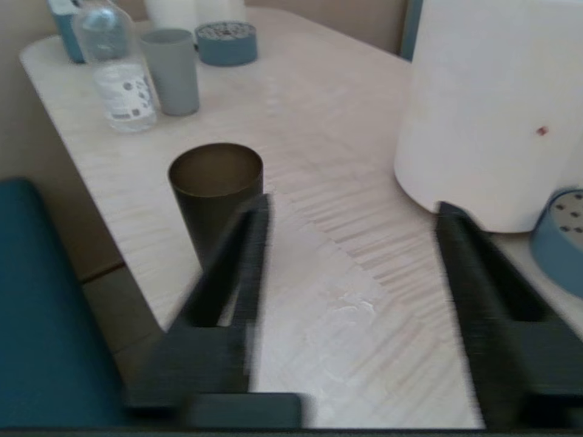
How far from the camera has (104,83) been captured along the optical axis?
1.848ft

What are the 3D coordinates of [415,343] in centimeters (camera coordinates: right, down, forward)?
(10.6, 10.8, 33.4)

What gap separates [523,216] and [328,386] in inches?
10.42

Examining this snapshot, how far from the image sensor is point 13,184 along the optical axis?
101.6 cm

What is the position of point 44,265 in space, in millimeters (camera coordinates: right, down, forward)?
(-488, 93, 812)

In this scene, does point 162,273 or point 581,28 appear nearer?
point 581,28

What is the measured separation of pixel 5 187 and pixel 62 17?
1.439 feet

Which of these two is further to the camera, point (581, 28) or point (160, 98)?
point (160, 98)

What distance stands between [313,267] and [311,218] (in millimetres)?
78

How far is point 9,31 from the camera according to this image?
894mm

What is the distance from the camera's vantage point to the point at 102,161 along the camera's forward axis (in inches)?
22.14

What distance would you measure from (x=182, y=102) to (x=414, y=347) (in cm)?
50.0

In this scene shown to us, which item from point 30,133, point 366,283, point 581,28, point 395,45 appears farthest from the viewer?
point 395,45

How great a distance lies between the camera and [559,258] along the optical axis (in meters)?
0.370

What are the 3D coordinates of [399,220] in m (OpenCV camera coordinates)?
(0.126, 0.003, 0.459)

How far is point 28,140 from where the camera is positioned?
102.9 cm

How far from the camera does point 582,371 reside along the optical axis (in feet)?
0.220

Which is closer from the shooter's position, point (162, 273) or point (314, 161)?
point (162, 273)

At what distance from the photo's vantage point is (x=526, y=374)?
0.222 ft

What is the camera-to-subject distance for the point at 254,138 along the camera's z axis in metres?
0.608

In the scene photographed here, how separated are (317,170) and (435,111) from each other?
0.629 feet

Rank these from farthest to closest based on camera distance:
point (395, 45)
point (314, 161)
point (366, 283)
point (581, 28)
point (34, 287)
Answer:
point (395, 45)
point (34, 287)
point (314, 161)
point (366, 283)
point (581, 28)

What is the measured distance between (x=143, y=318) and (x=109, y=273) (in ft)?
0.803
